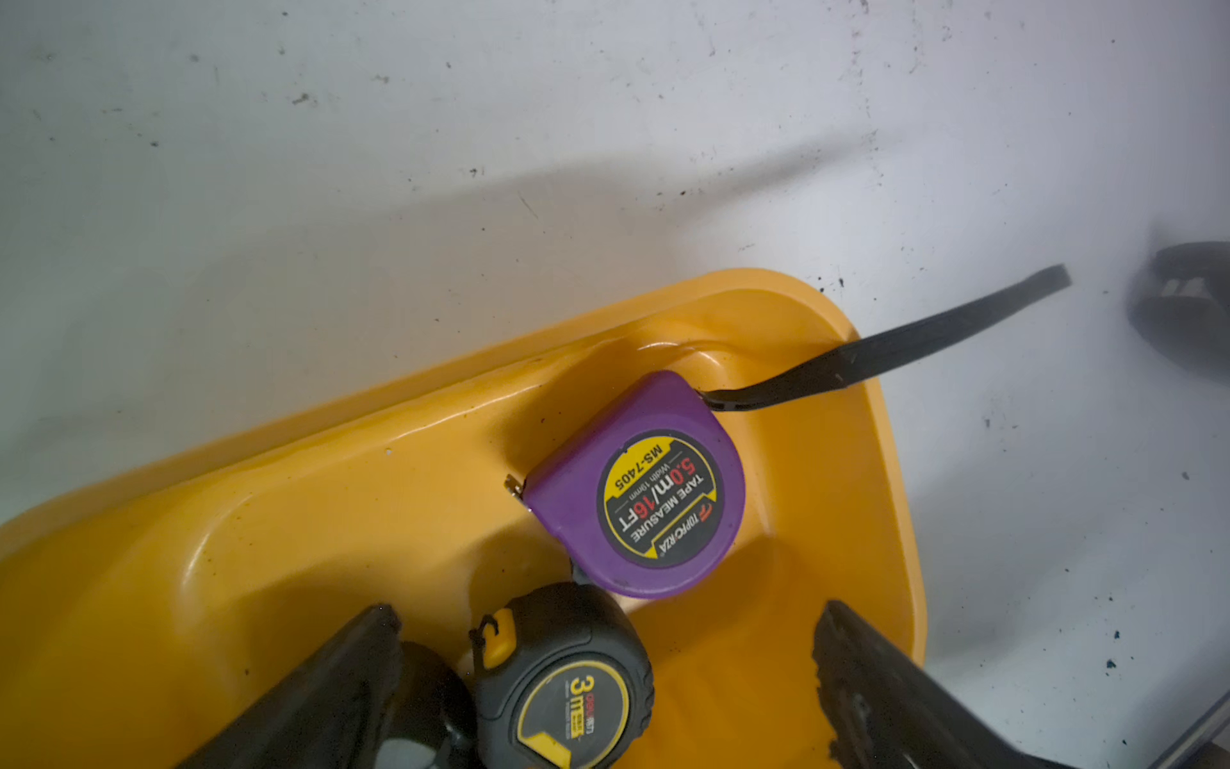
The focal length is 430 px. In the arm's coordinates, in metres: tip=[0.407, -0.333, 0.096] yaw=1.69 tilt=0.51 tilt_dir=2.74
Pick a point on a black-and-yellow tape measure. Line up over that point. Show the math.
Black-and-yellow tape measure: pixel (561, 661)
Spot straight below the gripper: (566, 533)
Gap right in the picture ≈ -0.002 m
Gap up in the picture ≈ -0.037 m
Picture right, in the arm's axes = (cos(yaw), sin(yaw)) = (cos(1.69), sin(1.69)) = (-0.119, 0.993)
Picture up, in the arm's axes = (-sin(yaw), cos(yaw)) = (-0.993, -0.119)
Move = gap right · picture right + gap up · picture up = -0.002 · (-0.119, 0.993) + (-0.037) · (-0.993, -0.119) = (0.037, 0.002) m
Target = tip + move = (0.407, -0.333) + (0.037, 0.002) = (0.444, -0.331) m
Distance to move = √(0.037² + 0.002²) = 0.037 m
Lined up before the move (within 0.02 m)? 0.037 ≥ 0.02, so no
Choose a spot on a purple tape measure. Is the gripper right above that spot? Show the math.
Purple tape measure: pixel (638, 492)
Spot straight below the gripper: (566, 533)
Gap right in the picture ≈ 0.026 m
Gap up in the picture ≈ 0.012 m
Picture right, in the arm's axes = (cos(yaw), sin(yaw)) = (cos(1.69), sin(1.69)) = (-0.119, 0.993)
Picture up, in the arm's axes = (-sin(yaw), cos(yaw)) = (-0.993, -0.119)
Move = gap right · picture right + gap up · picture up = 0.026 · (-0.119, 0.993) + 0.012 · (-0.993, -0.119) = (-0.015, 0.024) m
Target = tip + move = (0.407, -0.333) + (-0.015, 0.024) = (0.392, -0.309) m
Distance to move = √((-0.015)² + 0.024²) = 0.028 m
Lined up (within 0.02 m)? 0.028 ≥ 0.02, so no
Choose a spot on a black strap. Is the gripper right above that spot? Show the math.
Black strap: pixel (865, 359)
Spot straight below the gripper: (566, 533)
Gap right in the picture ≈ 0.084 m
Gap up in the picture ≈ 0.054 m
Picture right, in the arm's axes = (cos(yaw), sin(yaw)) = (cos(1.69), sin(1.69)) = (-0.119, 0.993)
Picture up, in the arm's axes = (-sin(yaw), cos(yaw)) = (-0.993, -0.119)
Move = gap right · picture right + gap up · picture up = 0.084 · (-0.119, 0.993) + 0.054 · (-0.993, -0.119) = (-0.064, 0.077) m
Target = tip + move = (0.407, -0.333) + (-0.064, 0.077) = (0.343, -0.256) m
Distance to move = √((-0.064)² + 0.077²) = 0.100 m
Lined up (within 0.02 m)? 0.100 ≥ 0.02, so no
